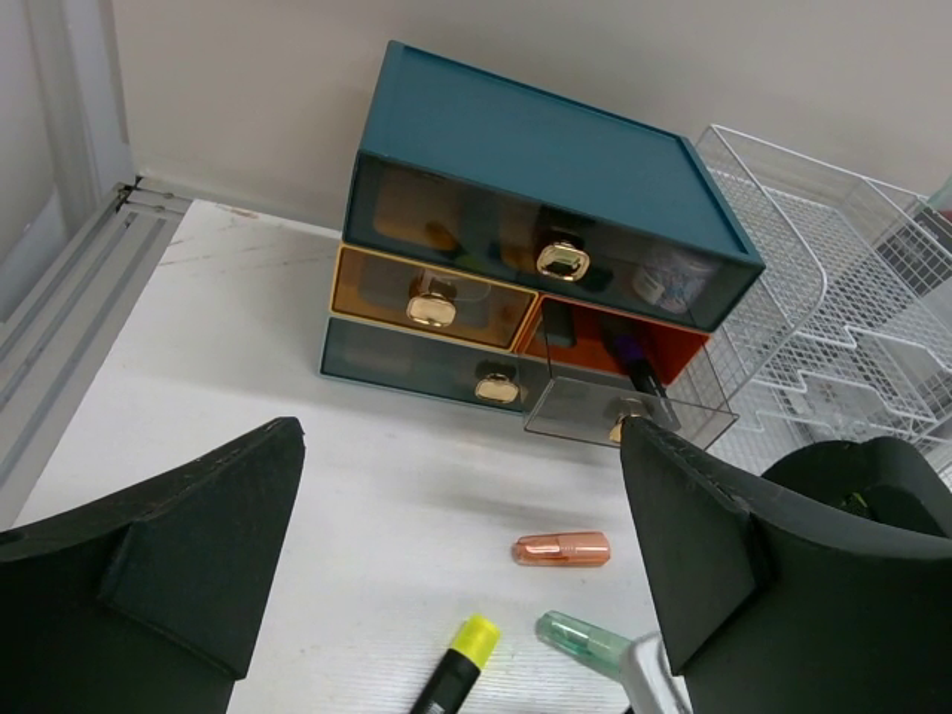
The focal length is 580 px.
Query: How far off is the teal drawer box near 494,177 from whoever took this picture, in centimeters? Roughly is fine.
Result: Measured from the camera, the teal drawer box near 494,177 is 42 centimeters away.
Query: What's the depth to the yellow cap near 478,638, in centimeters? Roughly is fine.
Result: The z-distance from the camera to the yellow cap near 478,638 is 41 centimeters.
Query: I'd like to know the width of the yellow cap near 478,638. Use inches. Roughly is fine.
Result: For the yellow cap near 478,638, the width is 1 inch.
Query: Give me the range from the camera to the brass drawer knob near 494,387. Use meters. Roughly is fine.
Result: In this image, the depth of the brass drawer knob near 494,387 is roughly 0.54 meters.
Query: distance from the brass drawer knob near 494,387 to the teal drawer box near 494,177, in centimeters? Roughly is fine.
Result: The distance from the brass drawer knob near 494,387 to the teal drawer box near 494,177 is 20 centimeters.
